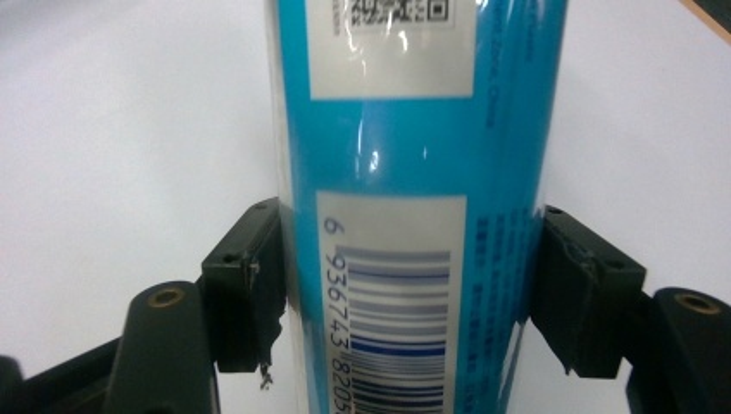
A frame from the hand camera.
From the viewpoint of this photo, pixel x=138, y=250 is 0.189 m away.
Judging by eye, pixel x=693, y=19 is 0.240 m from the camera.
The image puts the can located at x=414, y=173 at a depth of 0.062 m.
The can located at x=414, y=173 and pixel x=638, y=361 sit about 0.053 m from each other.
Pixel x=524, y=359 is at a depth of 0.188 m.
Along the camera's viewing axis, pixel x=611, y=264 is 0.071 m out.
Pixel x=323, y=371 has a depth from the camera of 0.078 m.
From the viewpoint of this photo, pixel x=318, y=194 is 0.066 m away.
